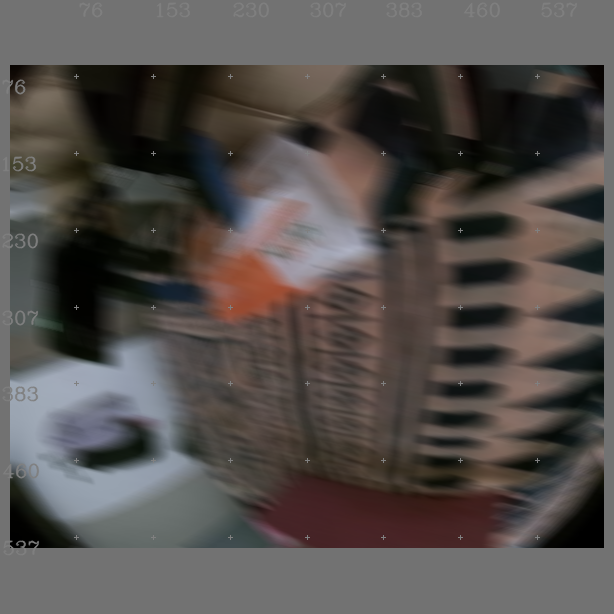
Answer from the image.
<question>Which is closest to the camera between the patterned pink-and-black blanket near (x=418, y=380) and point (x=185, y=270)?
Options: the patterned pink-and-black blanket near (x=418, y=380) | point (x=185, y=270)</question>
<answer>the patterned pink-and-black blanket near (x=418, y=380)</answer>
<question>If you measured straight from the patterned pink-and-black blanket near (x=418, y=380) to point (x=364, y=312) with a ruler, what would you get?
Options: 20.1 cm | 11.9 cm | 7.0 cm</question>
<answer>7.0 cm</answer>
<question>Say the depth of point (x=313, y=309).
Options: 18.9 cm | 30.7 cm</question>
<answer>18.9 cm</answer>
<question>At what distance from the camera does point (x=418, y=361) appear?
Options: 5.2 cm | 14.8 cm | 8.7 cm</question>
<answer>14.8 cm</answer>
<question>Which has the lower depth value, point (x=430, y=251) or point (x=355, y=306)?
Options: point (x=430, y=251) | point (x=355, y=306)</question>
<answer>point (x=430, y=251)</answer>
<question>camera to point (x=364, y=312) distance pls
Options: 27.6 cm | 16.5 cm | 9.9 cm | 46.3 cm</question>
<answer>16.5 cm</answer>
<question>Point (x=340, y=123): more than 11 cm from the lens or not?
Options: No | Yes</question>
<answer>Yes</answer>
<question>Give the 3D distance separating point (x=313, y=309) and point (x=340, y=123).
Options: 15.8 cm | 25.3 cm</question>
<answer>15.8 cm</answer>
